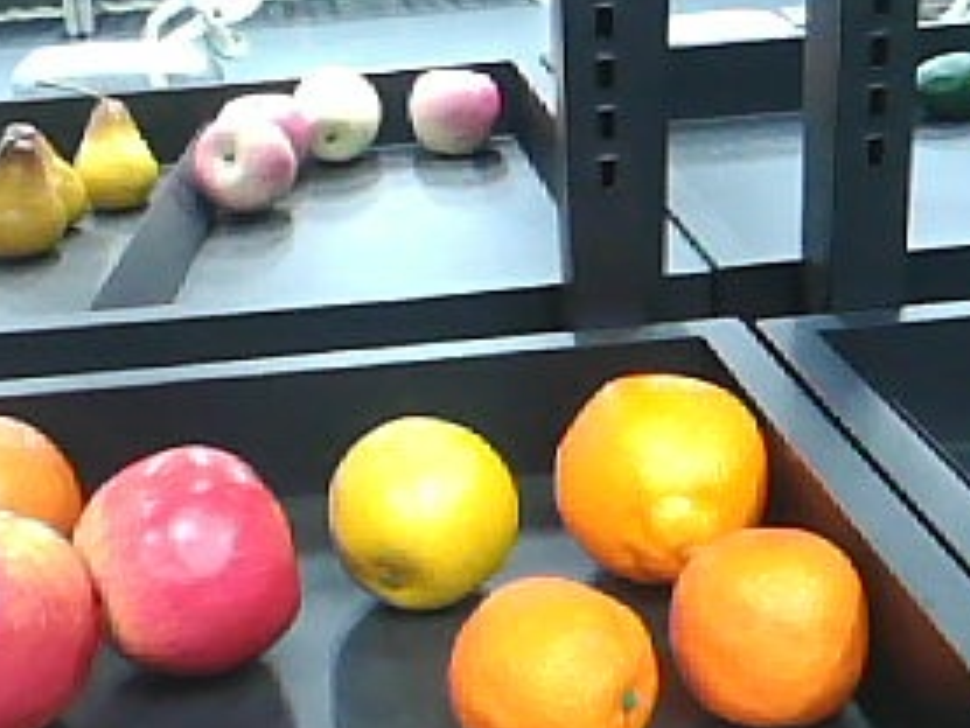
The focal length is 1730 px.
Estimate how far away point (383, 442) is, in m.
0.76
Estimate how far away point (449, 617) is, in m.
0.77
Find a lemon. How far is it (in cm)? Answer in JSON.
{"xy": [425, 512], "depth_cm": 73.4}
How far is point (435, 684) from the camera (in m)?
0.72
